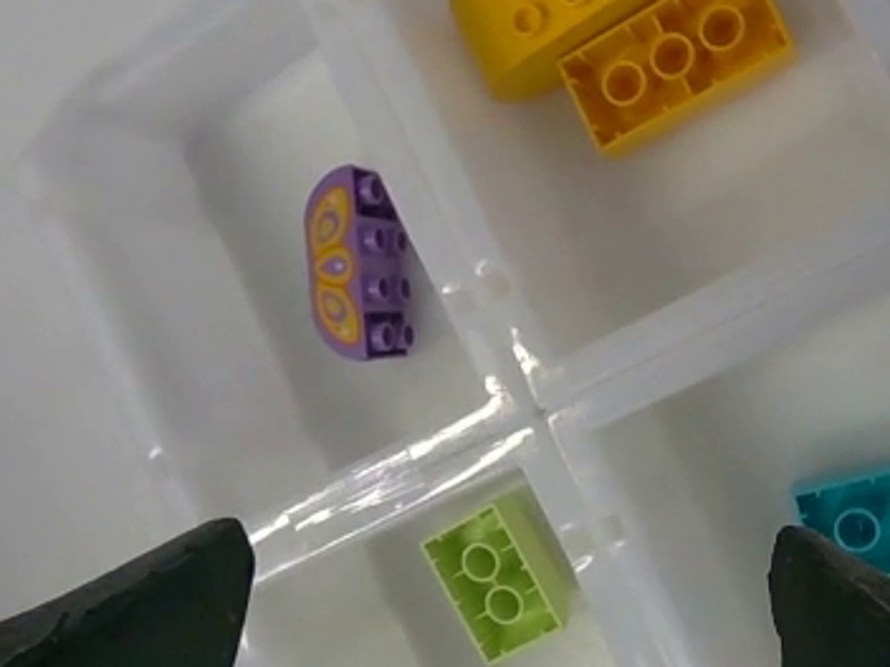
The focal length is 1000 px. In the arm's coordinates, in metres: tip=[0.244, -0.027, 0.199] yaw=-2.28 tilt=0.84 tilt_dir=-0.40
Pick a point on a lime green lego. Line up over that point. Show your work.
Lime green lego: pixel (501, 574)
Spot straight below the gripper: (714, 432)
Gap right in the picture ≈ -0.066 m
Gap up in the picture ≈ -0.047 m
Picture right, in the arm's axes = (cos(yaw), sin(yaw)) = (cos(-2.28), sin(-2.28)) = (-0.651, -0.759)
Picture up, in the arm's axes = (-sin(yaw), cos(yaw)) = (0.759, -0.651)
Move = gap right * picture right + gap up * picture up = -0.066 * (-0.651, -0.759) + (-0.047) * (0.759, -0.651) = (0.007, 0.081) m
Goal = tip + move = (0.244, -0.027) + (0.007, 0.081) = (0.251, 0.054) m
Length of the move = sqrt(0.007^2 + 0.081^2) = 0.081 m
Lined up to begin with (within 0.02 m)? 0.081 >= 0.02, so no
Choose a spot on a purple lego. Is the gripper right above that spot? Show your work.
Purple lego: pixel (355, 233)
Spot straight below the gripper: (714, 432)
Gap right in the picture ≈ -0.109 m
Gap up in the picture ≈ 0.064 m
Picture right, in the arm's axes = (cos(yaw), sin(yaw)) = (cos(-2.28), sin(-2.28)) = (-0.651, -0.759)
Picture up, in the arm's axes = (-sin(yaw), cos(yaw)) = (0.759, -0.651)
Move = gap right * picture right + gap up * picture up = -0.109 * (-0.651, -0.759) + 0.064 * (0.759, -0.651) = (0.120, 0.041) m
Goal = tip + move = (0.244, -0.027) + (0.120, 0.041) = (0.364, 0.014) m
Length of the move = sqrt(0.120^2 + 0.041^2) = 0.127 m
Lined up (within 0.02 m)? 0.127 >= 0.02, so no
